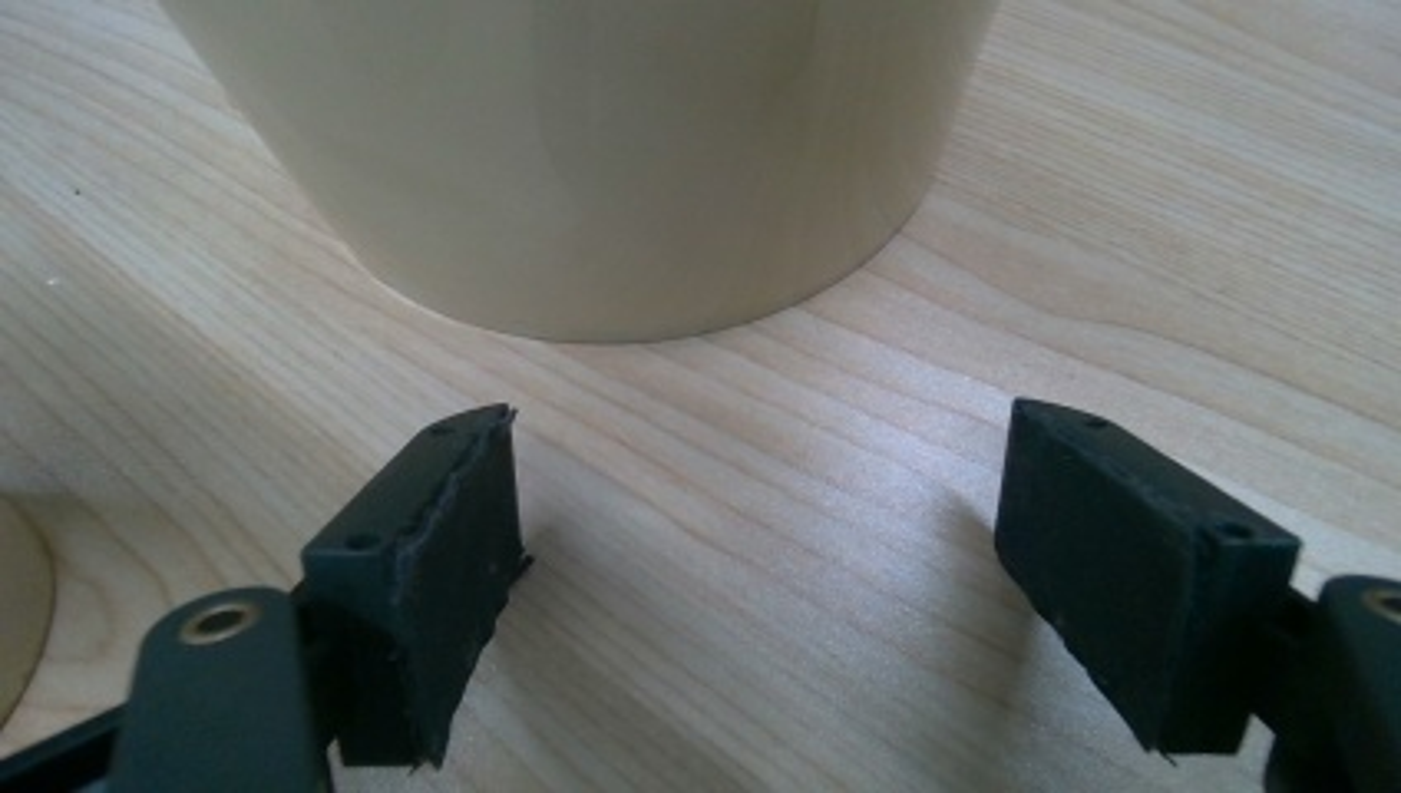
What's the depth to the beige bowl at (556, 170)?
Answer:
roughly 3.5 inches
